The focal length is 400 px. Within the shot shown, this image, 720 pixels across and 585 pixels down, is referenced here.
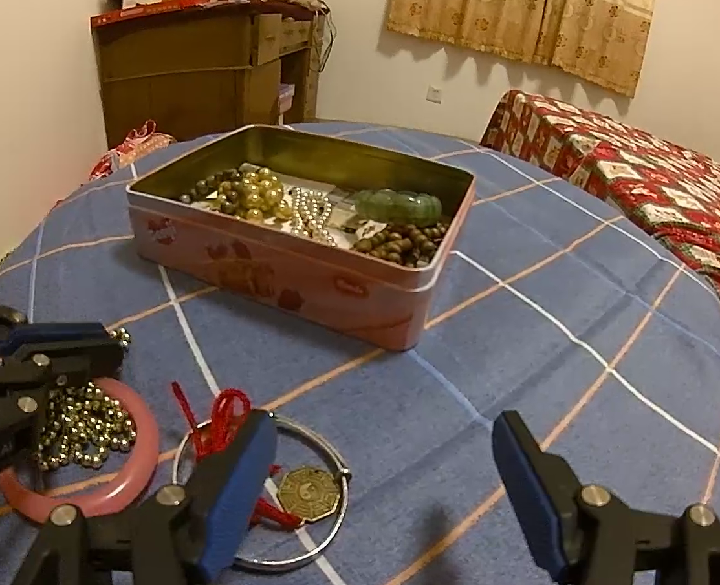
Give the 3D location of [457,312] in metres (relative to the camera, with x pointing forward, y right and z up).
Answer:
(0.223, 0.056, -0.011)

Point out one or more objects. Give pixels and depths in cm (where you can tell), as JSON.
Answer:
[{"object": "dull brass coin", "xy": [305, 492], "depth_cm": 13.4}, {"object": "silver bangle", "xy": [328, 541]}]

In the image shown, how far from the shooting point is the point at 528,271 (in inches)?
10.42

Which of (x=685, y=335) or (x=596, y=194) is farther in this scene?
(x=596, y=194)

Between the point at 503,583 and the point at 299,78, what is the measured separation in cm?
207.2

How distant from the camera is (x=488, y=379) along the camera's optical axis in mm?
185

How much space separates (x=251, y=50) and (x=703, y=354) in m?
1.252

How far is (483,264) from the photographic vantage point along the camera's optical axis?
26.7cm

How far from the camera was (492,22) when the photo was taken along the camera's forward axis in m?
1.691

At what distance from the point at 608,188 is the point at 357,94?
1911mm

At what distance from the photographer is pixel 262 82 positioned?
1181mm

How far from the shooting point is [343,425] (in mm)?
160

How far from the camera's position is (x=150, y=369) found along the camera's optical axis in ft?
0.558

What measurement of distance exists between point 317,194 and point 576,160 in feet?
2.242

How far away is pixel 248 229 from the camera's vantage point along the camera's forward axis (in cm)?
18.9

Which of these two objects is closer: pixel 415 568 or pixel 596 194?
pixel 415 568

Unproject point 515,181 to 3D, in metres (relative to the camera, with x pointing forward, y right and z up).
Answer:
(0.387, 0.163, 0.119)

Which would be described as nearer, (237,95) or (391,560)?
(391,560)
